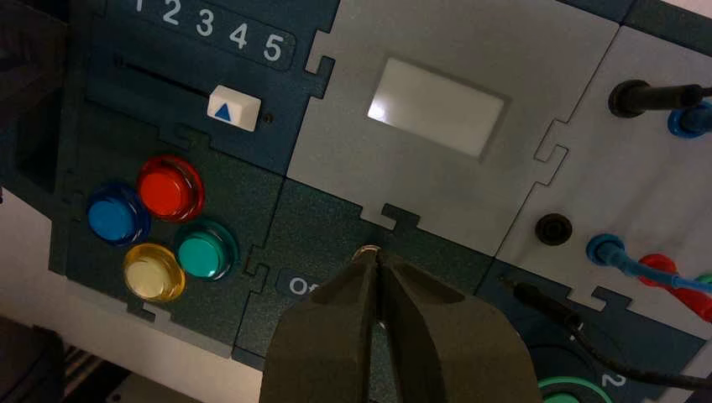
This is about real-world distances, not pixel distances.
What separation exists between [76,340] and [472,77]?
1.299 feet

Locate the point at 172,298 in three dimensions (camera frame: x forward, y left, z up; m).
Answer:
(0.189, 0.097, -0.052)

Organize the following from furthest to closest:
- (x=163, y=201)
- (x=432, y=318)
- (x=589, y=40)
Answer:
(x=163, y=201) > (x=589, y=40) > (x=432, y=318)

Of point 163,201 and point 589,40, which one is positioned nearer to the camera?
point 589,40

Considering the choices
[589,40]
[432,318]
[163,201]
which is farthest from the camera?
[163,201]

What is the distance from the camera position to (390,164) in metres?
0.156

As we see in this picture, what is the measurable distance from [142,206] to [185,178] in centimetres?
3.2

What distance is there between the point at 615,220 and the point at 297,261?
142 mm

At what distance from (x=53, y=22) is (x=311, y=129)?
116 mm

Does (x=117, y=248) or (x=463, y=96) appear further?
(x=117, y=248)

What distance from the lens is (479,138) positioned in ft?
0.485

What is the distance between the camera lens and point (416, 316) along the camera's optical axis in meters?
0.082

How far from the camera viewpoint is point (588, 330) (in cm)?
16.5

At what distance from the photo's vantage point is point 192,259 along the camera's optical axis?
17.2 centimetres

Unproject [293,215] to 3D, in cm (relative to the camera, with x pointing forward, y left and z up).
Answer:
(16.8, 2.9, -0.7)

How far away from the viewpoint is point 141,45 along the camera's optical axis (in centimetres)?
15.5

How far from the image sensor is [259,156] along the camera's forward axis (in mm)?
162

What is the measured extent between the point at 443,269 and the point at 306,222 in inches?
2.66

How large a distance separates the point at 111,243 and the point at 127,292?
32 mm

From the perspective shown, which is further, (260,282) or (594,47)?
(260,282)

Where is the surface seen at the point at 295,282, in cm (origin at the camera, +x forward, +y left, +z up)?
(17.8, 2.9, -4.1)

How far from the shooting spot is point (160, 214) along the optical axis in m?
0.167

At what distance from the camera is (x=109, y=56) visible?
0.158m
